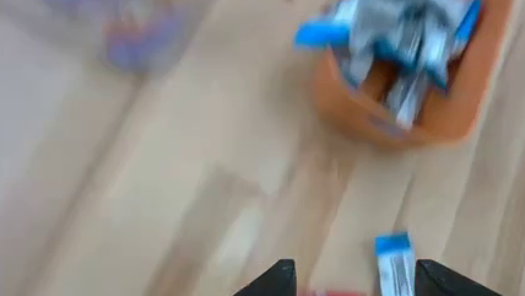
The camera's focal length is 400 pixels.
Horizontally speaking, does the orange tray at pixel (351, 106) need to move left or right to be in the middle of the image? Format: JSON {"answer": "left"}
Would the fingertips undershoot the level of the orange tray at pixel (351, 106) were the gripper moved 0.2 m forward along its axis? Format: JSON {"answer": false}
